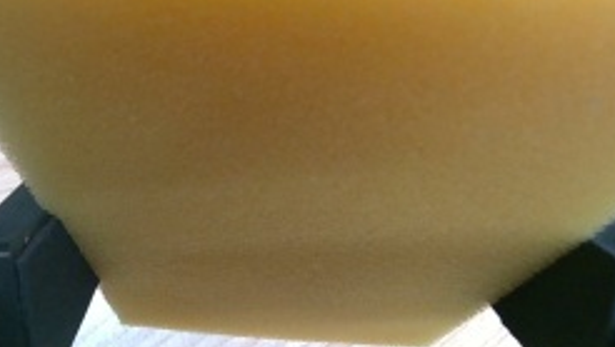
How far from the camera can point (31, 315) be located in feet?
0.219

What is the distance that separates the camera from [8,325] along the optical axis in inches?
2.58

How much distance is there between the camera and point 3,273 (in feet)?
0.206

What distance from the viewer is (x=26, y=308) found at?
0.215ft

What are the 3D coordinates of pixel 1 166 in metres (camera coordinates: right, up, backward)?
(-0.133, 0.003, -0.221)

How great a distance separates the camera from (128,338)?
194 millimetres

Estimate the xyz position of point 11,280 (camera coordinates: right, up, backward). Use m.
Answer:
(-0.037, -0.013, -0.063)

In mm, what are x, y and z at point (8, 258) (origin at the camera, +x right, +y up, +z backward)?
(-37, -11, -63)

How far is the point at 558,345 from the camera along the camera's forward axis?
0.085 m

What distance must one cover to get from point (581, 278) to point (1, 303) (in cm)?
7.7

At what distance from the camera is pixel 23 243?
0.066 m

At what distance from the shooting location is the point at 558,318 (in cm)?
8.5

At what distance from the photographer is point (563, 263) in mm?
83
